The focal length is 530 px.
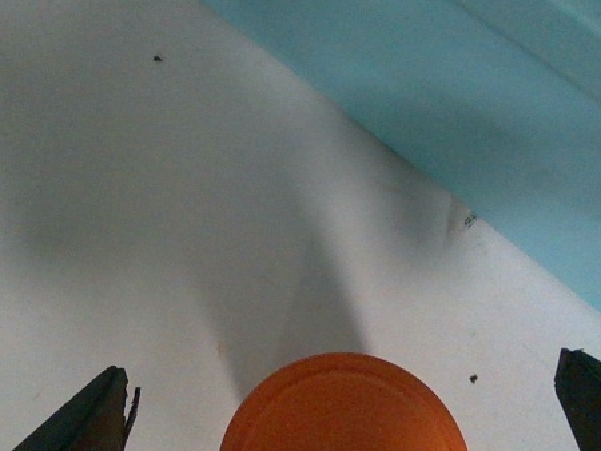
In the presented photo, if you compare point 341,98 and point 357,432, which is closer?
point 357,432

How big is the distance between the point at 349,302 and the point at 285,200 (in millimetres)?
43

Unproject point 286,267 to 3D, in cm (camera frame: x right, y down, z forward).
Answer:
(-0.5, 1.5, 18.7)

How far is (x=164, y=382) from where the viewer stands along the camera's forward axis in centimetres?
17.3

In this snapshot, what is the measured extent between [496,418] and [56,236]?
0.163 metres

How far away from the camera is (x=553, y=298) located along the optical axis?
0.186m

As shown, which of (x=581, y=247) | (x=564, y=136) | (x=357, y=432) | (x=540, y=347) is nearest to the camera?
(x=357, y=432)

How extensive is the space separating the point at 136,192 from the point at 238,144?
0.042m

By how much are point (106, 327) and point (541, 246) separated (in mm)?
147

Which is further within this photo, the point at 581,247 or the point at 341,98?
the point at 341,98

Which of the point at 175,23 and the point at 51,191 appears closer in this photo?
the point at 51,191

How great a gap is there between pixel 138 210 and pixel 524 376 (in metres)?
0.146

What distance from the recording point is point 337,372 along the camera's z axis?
0.097 m

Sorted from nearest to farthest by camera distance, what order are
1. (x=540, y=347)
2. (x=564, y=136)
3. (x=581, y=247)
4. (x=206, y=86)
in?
(x=564, y=136), (x=581, y=247), (x=540, y=347), (x=206, y=86)

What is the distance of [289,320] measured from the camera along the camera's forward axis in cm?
18.1

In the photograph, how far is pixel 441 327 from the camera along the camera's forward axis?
18.2 centimetres

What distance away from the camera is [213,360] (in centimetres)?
17.6

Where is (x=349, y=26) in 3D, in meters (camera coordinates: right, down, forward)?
(0.013, -0.055, 0.151)

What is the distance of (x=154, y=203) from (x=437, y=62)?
0.109 m

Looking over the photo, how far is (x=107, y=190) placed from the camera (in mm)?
193

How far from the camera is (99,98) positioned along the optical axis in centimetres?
20.5

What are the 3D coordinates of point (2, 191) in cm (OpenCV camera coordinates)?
(-11.0, -1.3, 19.2)

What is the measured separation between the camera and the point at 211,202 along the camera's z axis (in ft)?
0.634
